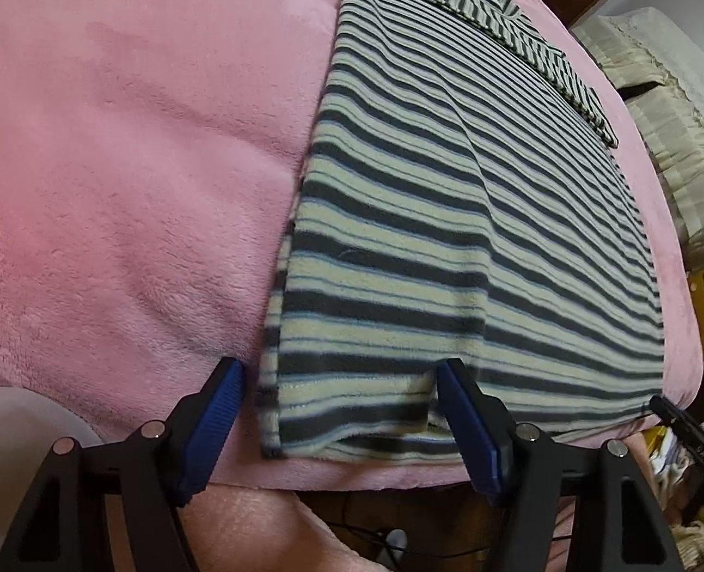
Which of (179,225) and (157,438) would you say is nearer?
(157,438)

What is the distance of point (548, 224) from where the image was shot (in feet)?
0.667

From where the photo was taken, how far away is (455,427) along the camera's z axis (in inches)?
3.71

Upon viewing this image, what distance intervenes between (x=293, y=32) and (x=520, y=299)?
20.1 cm

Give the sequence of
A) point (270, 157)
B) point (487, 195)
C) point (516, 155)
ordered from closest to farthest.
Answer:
1. point (270, 157)
2. point (487, 195)
3. point (516, 155)

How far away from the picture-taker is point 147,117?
0.108m

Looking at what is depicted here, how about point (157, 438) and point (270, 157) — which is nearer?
point (157, 438)

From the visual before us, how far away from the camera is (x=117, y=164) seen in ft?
0.325

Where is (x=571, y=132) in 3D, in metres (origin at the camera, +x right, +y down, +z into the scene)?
(0.255, -0.173, 0.297)

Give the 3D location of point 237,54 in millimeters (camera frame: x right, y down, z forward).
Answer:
(-58, -119, 136)

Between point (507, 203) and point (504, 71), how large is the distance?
0.197m

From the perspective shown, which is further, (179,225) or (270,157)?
(270,157)

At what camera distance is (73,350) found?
0.081 metres

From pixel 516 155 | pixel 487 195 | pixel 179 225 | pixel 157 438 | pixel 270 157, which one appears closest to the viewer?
pixel 157 438

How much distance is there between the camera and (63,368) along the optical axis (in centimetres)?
7.8

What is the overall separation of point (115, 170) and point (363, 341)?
0.115 metres

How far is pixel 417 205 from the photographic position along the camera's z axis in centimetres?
15.0

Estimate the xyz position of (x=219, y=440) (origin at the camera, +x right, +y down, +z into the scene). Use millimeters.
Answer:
(-37, 43, 82)

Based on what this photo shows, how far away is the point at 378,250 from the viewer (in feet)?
0.439

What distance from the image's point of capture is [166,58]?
11.9 centimetres

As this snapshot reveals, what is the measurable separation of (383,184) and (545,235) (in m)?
0.127

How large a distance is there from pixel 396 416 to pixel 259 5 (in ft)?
0.815

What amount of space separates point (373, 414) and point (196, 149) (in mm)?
122
